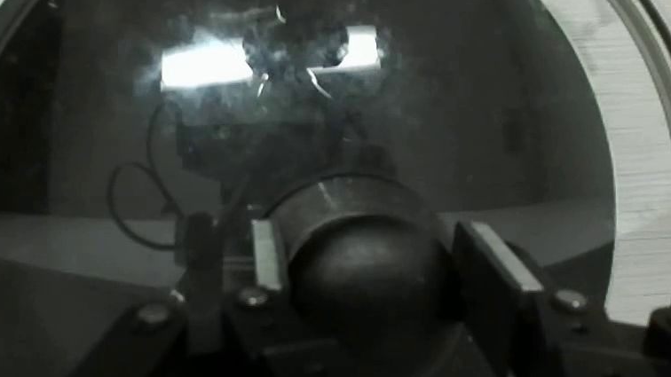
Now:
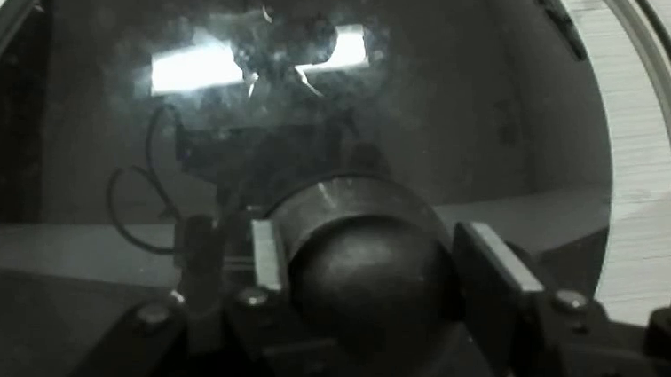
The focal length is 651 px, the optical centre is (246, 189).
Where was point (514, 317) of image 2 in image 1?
on the gripper
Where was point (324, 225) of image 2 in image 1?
moved
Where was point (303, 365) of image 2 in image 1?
on the gripper
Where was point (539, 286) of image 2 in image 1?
on the gripper
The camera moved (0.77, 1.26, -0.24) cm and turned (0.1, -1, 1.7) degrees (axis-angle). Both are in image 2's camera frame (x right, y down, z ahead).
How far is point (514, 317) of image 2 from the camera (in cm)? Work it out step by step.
Same point in image 1: it moves with the camera, so can't triangulate
Estimated depth: about 13.3 cm
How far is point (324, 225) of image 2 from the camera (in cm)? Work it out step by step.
Same point in image 1: it moved, so can't triangulate
Estimated depth: about 15.8 cm
